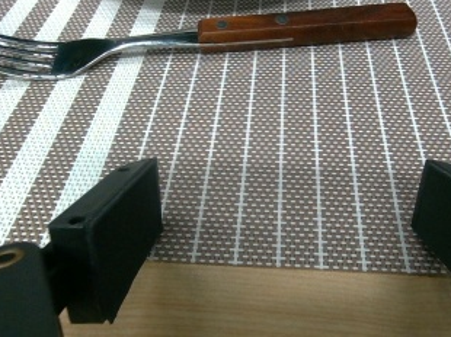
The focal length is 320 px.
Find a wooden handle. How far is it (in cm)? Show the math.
Position in the image: (381, 21)
Opposite edges: (198, 36), (415, 18)
Apparent span = √((415 − 198)² + (36 − 18)²) = 218 px
Physical span ≈ 9.7 cm
Distance = focal length × physical span ÷ apparent span = 320 × 9.7 ÷ 218 = 14.2 cm
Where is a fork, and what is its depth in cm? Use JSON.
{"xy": [34, 60], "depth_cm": 14.0}
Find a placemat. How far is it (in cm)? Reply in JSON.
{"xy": [291, 134], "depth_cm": 11.9}
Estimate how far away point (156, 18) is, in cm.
15.7
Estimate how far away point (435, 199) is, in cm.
8.0
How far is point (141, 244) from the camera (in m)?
0.077
